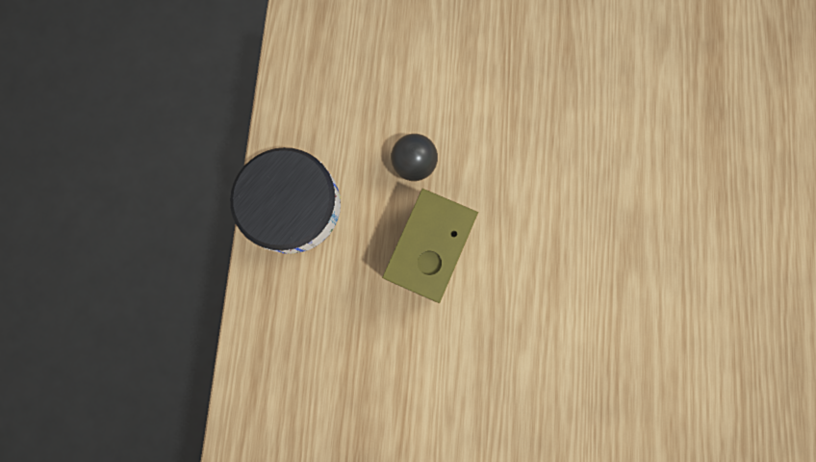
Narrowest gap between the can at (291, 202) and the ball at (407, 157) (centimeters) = 5.0 cm
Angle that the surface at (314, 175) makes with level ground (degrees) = 0 deg
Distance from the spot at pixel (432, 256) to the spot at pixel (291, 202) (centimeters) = 12.1 cm
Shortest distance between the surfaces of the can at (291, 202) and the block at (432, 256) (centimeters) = 5.9 cm
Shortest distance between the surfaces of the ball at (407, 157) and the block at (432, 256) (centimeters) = 1.5 cm
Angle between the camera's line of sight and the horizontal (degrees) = 82 deg
